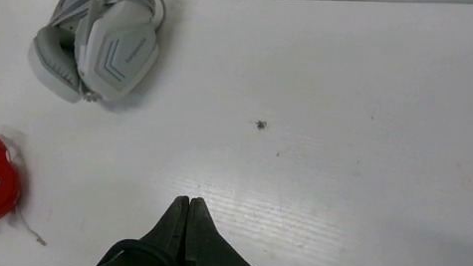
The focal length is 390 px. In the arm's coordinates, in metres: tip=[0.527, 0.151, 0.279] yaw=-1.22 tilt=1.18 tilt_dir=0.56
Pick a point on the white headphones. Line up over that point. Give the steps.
White headphones: at (95, 49)
Spot straight below the gripper: (323, 238)
Error right in the picture: about -0.213 m
Error up in the picture: about 0.204 m
Picture right, in the arm's axes = (cos(yaw), sin(yaw)) = (cos(-1.22), sin(-1.22)) = (0.344, -0.939)
Picture up, in the arm's axes = (-sin(yaw), cos(yaw)) = (0.939, 0.344)
Move = error right * picture right + error up * picture up = -0.213 * (0.344, -0.939) + 0.204 * (0.939, 0.344) = (0.118, 0.270) m
Goal = tip + move = (0.527, 0.151) + (0.118, 0.270) = (0.645, 0.421) m
Distance to move = sqrt(0.118^2 + 0.270^2) = 0.295 m
Lined up to begin with (within 0.02 m)? 0.295 >= 0.02, so no
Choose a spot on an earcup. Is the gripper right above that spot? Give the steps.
Earcup: at (51, 56)
Spot straight below the gripper: (323, 238)
Error right in the picture: about -0.268 m
Error up in the picture: about 0.204 m
Picture right, in the arm's axes = (cos(yaw), sin(yaw)) = (cos(-1.22), sin(-1.22)) = (0.344, -0.939)
Picture up, in the arm's axes = (-sin(yaw), cos(yaw)) = (0.939, 0.344)
Move = error right * picture right + error up * picture up = -0.268 * (0.344, -0.939) + 0.204 * (0.939, 0.344) = (0.099, 0.322) m
Goal = tip + move = (0.527, 0.151) + (0.099, 0.322) = (0.626, 0.473) m
Distance to move = sqrt(0.099^2 + 0.322^2) = 0.337 m
Lined up (within 0.02 m)? 0.337 >= 0.02, so no
